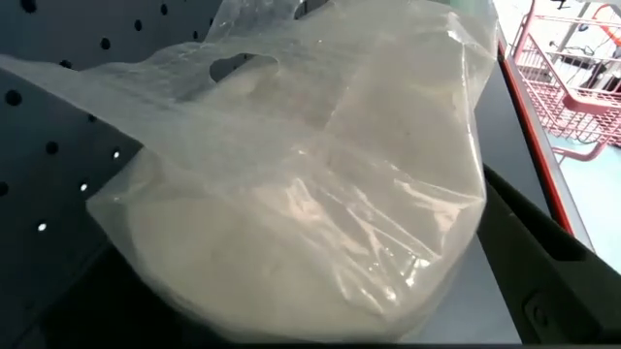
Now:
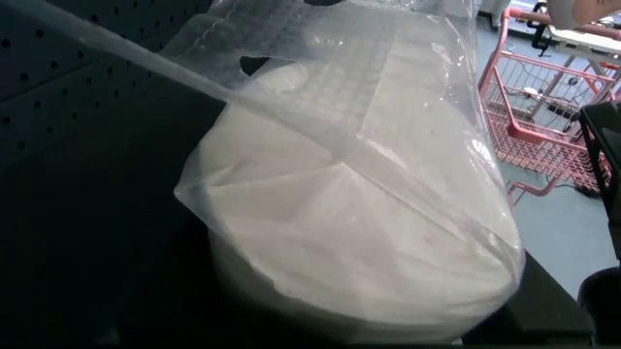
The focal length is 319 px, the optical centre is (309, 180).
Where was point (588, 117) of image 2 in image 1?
out of view
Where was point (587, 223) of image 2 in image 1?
out of view
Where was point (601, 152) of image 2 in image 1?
out of view
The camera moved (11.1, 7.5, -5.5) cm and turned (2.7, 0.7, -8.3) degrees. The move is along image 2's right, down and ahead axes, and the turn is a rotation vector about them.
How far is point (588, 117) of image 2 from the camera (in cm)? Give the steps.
Same point in image 1: out of view, so can't triangulate
Estimated depth ≈ 52.1 cm
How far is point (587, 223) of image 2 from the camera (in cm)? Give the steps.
Same point in image 1: out of view, so can't triangulate
Estimated depth ≈ 165.8 cm
